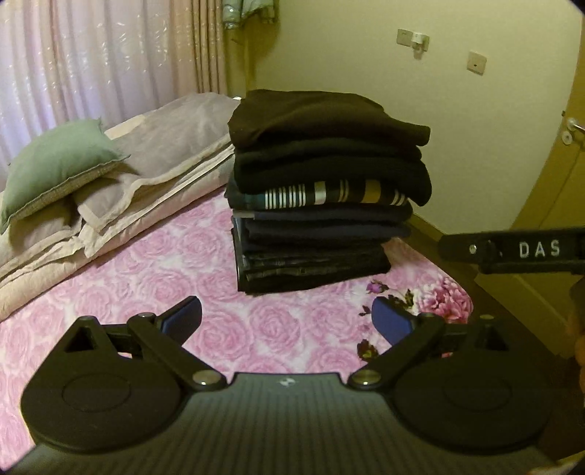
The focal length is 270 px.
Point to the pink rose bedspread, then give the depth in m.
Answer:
(154,278), 0.619 m

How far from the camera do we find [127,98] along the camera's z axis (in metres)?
1.254

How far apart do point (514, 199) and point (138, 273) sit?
160.6 cm

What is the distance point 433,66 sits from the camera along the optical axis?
104.8 centimetres

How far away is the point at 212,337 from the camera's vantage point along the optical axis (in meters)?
0.523

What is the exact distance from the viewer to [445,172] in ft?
4.185

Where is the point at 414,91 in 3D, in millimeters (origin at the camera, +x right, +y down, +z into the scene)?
(664, -749, 1205)

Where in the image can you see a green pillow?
[59,160]

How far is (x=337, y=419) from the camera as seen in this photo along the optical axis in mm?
46

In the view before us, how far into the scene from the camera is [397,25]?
1051 mm

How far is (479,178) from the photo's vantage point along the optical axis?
1.133 meters

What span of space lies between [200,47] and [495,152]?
1.806 m

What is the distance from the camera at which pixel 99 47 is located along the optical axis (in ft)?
3.075

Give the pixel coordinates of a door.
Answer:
(548,175)

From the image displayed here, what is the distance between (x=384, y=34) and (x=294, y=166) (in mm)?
1324

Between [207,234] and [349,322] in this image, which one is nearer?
[349,322]

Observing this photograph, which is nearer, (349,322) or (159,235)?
(349,322)

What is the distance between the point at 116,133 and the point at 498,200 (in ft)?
6.032

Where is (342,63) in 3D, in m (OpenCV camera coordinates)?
(0.316, -1.032, 1.410)

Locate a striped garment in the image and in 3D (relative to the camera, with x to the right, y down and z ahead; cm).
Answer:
(329, 193), at (6.3, -6.1, 43.4)

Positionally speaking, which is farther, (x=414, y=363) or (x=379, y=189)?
(x=379, y=189)
